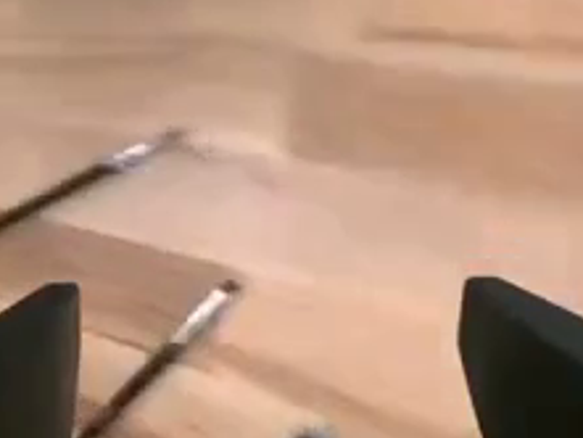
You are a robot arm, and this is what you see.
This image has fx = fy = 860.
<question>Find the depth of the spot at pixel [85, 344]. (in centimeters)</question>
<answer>Roughly 36.7 centimeters from the viewpoint.</answer>
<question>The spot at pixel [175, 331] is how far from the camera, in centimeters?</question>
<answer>The camera is 34.2 centimeters from the spot at pixel [175, 331].</answer>
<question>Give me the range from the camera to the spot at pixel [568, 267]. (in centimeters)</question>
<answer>Estimated at 26.5 centimeters.</answer>
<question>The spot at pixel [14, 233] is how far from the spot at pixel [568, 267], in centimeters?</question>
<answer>roughly 24.4 centimeters</answer>
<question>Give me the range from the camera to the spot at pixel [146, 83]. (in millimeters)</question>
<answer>344 millimeters or so.</answer>
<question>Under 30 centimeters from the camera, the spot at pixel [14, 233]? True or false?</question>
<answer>False.</answer>
